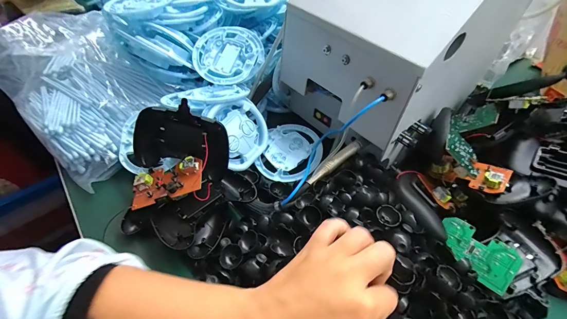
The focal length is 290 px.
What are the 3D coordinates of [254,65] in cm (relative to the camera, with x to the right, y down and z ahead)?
(-4.7, -15.5, 48.4)

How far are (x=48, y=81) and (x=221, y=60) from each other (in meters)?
0.358

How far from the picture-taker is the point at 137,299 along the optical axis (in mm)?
196

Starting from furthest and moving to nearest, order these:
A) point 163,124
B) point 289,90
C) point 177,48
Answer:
point 289,90
point 177,48
point 163,124

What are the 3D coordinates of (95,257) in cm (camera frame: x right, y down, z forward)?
(-13.8, 7.2, 21.6)

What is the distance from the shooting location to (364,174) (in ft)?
1.329

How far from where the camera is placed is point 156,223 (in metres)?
0.359

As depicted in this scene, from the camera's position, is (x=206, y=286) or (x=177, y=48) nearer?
(x=206, y=286)

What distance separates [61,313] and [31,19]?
21.66 inches

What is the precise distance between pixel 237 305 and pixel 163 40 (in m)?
0.442

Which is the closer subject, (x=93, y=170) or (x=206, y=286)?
(x=206, y=286)

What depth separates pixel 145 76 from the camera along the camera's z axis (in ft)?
1.702

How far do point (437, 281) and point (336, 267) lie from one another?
181 mm

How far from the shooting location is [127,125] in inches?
17.07

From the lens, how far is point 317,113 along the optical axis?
0.513 m

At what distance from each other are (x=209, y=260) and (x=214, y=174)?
0.116 meters

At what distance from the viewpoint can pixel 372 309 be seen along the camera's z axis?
7.34 inches

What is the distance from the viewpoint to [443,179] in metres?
0.413

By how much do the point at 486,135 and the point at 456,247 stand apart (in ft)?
0.577

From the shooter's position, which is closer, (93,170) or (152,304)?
(152,304)

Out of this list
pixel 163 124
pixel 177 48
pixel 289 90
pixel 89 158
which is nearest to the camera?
pixel 163 124

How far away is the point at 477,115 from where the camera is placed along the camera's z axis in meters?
0.460

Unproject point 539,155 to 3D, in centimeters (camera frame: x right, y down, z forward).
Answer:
(34.8, -0.6, 40.0)
